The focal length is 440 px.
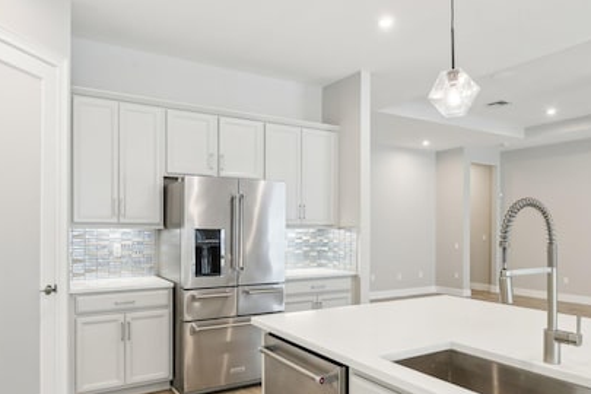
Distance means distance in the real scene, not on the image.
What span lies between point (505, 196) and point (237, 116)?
257 inches

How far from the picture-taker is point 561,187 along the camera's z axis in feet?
25.8

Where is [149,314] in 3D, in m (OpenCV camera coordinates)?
(-1.17, 0.95, 3.45)

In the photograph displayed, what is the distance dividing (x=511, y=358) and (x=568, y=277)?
740 centimetres

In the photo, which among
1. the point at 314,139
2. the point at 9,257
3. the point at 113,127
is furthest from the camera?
the point at 314,139

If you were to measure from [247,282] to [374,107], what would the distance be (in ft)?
11.0

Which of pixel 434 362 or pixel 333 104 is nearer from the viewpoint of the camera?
pixel 434 362

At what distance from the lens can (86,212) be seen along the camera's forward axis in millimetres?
3435

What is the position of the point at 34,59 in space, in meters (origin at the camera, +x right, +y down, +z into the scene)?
(-1.68, -0.88, 2.86)

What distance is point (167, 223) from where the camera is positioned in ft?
12.2

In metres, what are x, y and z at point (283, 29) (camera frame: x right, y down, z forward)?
(-0.10, -1.36, 3.73)

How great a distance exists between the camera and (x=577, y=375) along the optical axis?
128 centimetres

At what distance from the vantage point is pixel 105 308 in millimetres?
3274

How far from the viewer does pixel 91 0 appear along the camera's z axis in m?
3.24

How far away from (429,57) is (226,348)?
10.8 ft

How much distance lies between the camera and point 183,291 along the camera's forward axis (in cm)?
344

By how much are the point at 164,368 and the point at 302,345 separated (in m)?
2.26

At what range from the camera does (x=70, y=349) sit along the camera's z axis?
3.12 metres

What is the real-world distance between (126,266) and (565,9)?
13.3 feet

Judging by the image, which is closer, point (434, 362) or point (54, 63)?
point (434, 362)

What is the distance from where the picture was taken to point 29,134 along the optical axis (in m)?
2.78

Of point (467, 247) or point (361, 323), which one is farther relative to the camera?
point (467, 247)

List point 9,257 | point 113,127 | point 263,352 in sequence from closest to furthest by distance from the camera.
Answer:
point 263,352, point 9,257, point 113,127
